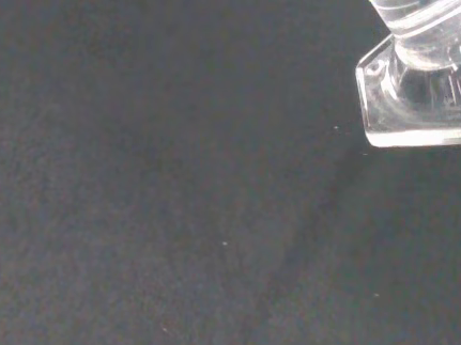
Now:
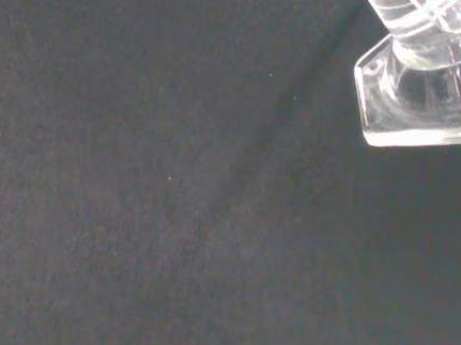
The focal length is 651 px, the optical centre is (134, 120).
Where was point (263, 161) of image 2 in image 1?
[331, 226]
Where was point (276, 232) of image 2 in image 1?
[350, 309]
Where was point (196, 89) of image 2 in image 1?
[252, 143]
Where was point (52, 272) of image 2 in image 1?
out of view
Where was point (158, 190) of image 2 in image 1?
[213, 257]
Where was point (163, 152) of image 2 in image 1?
[216, 213]
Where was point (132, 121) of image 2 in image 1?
[181, 178]
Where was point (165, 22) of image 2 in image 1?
[216, 71]
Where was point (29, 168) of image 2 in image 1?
[70, 229]
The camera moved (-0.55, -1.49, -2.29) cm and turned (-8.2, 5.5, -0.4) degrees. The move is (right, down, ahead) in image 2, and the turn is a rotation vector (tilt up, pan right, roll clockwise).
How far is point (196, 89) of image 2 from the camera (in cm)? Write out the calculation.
Same point in image 1: (252, 143)
Lens distortion: small
With the camera's turn undone = (252, 143) rotated by (8.2, -5.5, 0.4) degrees = (189, 50)
Shift in y = 50 − 89 = -39 px
Pixels from centre = 50 − 120 = -70 px
Depth = (focal length × move down − pixels from centre × move ahead) / shift = (651 × (-1.49) − (-70) × (-2.29)) / (-39) = (-969.99 − 160.3) / (-39) = -1130.29 / (-39) = 29.0 cm
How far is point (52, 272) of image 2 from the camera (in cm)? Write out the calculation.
Same point in image 1: out of view, so can't triangulate
Depth ≈ 29.8 cm
